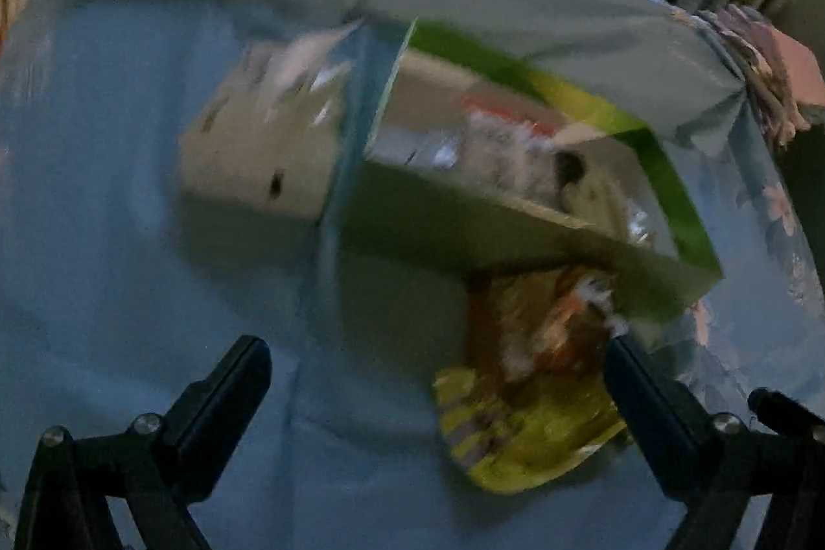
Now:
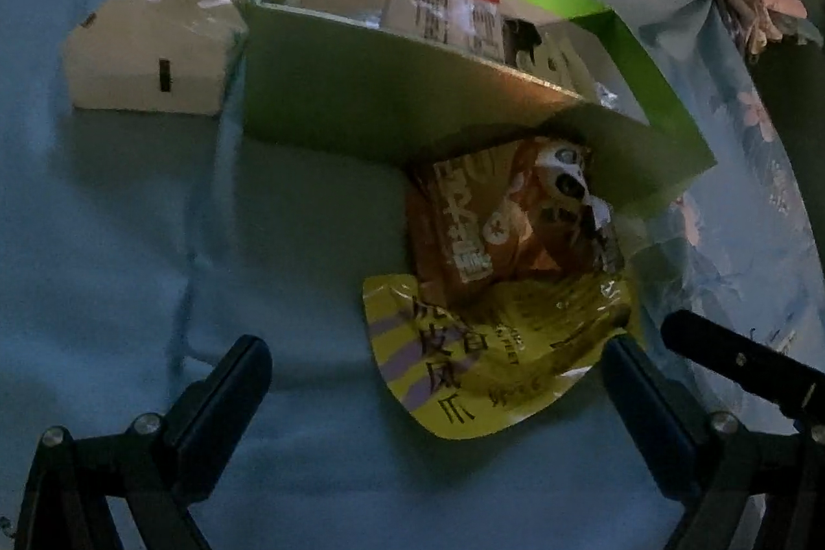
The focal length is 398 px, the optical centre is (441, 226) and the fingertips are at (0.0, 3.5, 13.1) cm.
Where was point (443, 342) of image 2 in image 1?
[492, 421]
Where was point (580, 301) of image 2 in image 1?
[598, 394]
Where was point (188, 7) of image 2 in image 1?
[295, 127]
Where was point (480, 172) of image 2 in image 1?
[529, 293]
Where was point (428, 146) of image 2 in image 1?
[489, 265]
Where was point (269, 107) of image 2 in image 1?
[363, 225]
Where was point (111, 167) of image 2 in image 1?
[225, 254]
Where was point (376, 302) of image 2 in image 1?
[443, 389]
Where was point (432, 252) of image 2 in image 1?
[488, 353]
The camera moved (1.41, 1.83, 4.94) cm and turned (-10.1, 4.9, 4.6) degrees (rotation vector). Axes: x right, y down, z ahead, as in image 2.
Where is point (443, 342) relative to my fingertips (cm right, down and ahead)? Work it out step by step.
Match in image 1: (492, 421)
Lens distortion: too large to triangulate
Depth by eye ≈ 14.1 cm
Right of the camera = (x - centre x) × depth / focal length = (443 - 441) × 14.1 / 398 = 0.1 cm
Down from the camera = (y - centre y) × depth / focal length = (342 - 226) × 14.1 / 398 = 4.1 cm
From the fingertips = (right, down, depth) - fingertips = (0.1, 4.1, 14.1) - (0.0, 3.5, 13.1) = (0.1, 0.6, 1.0) cm
Between the fingers? maybe
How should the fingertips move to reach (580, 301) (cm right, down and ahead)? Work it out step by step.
Match in image 1: (598, 394)
Lens distortion: too large to triangulate
Depth by eye ≈ 16.3 cm
Right of the camera ≈ 6.0 cm
Down from the camera ≈ 3.2 cm
From the fingertips = (right, down, depth) - fingertips = (6.0, 3.2, 16.3) - (0.0, 3.5, 13.1) = (6.0, -0.3, 3.2) cm
Between the fingers? no
